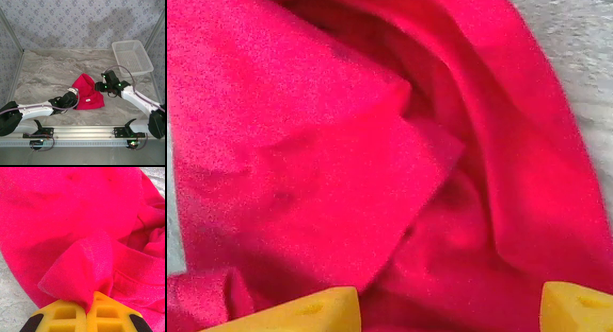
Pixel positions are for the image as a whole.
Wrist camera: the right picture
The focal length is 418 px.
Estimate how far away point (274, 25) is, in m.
0.147
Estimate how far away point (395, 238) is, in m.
0.174
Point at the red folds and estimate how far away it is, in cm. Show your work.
Pixel: (348, 136)
Opposite edges: (173, 147), (584, 147)
Apparent size = 584 − 173 = 411 px
Real size ≈ 18.3 cm
Depth = focal length × real size ÷ apparent size = 418 × 18.3 ÷ 411 = 18.6 cm
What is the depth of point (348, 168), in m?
0.182
